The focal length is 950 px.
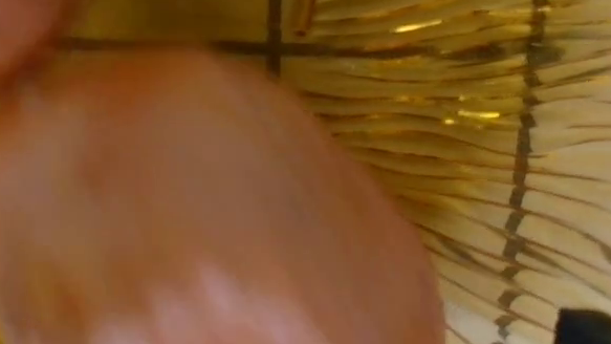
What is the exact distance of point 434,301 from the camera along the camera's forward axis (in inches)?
5.59

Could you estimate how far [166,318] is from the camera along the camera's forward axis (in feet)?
0.412

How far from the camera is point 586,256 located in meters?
0.190

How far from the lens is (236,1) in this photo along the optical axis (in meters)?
0.172

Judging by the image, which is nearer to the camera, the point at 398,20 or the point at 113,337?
the point at 113,337

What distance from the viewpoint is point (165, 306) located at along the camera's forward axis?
0.126 metres

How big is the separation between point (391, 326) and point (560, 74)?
69 millimetres

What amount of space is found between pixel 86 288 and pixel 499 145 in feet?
0.285

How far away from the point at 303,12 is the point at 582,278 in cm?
7.6

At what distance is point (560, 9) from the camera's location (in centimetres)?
17.2

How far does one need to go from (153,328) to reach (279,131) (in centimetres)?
3.2

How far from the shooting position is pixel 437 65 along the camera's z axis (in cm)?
17.6

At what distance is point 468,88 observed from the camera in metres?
0.178

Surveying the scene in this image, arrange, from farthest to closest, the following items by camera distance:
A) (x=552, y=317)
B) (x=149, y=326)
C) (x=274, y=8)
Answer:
1. (x=552, y=317)
2. (x=274, y=8)
3. (x=149, y=326)

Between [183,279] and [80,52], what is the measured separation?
6.6 cm

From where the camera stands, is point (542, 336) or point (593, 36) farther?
point (542, 336)

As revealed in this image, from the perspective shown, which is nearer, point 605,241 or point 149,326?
point 149,326

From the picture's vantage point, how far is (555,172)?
0.183 metres

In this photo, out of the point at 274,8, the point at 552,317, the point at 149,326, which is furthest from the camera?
the point at 552,317

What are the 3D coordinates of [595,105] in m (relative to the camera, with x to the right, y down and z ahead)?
(0.052, -0.012, 0.178)

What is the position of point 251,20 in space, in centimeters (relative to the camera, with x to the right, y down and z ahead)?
(-1.0, -2.8, 17.3)

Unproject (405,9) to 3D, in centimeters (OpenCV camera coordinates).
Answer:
(1.8, -2.9, 17.3)
